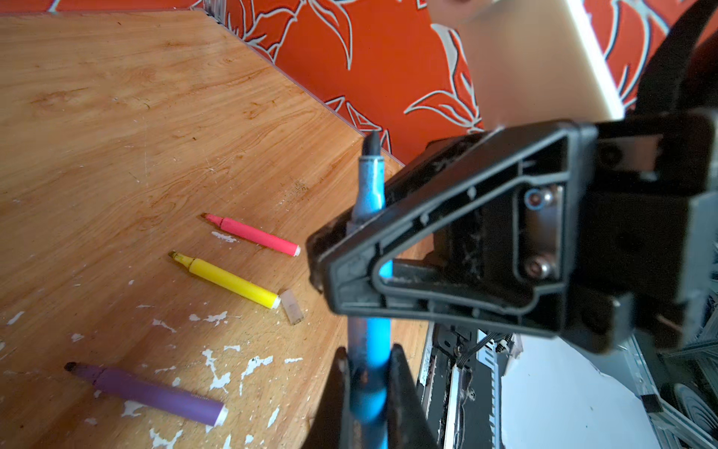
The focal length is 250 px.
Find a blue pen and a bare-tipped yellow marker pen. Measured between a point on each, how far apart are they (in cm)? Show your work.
Blue pen: pixel (370, 331), depth ≈ 7.9 cm
Bare-tipped yellow marker pen: pixel (205, 270), depth ≈ 26.7 cm
Difference in the image plane ≈ 17.2 cm
Depth difference = 26.7 - 7.9 = 18.8 cm
Straight-line distance = sqrt(difference in the image plane^2 + depth difference^2) = sqrt(17.2^2 + 18.8^2) = 25.5 cm
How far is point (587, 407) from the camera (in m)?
0.426
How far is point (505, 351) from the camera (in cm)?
41.0
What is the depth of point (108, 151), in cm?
30.0
